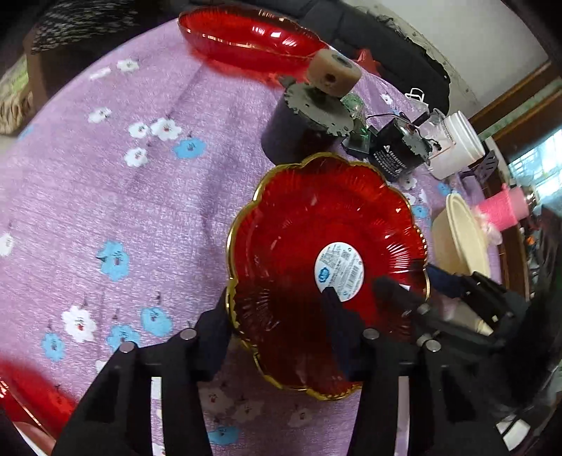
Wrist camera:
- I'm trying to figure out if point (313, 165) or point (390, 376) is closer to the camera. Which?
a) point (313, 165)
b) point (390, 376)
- b) point (390, 376)
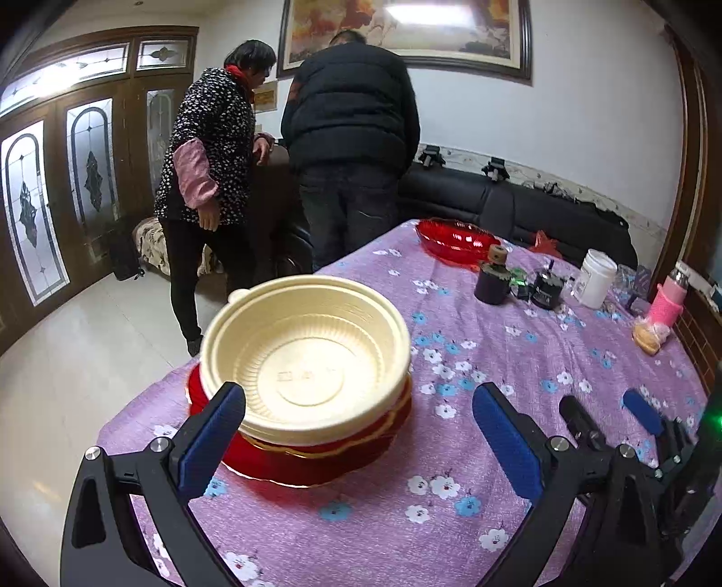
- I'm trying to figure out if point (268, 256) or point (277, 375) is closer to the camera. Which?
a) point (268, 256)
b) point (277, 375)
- b) point (277, 375)
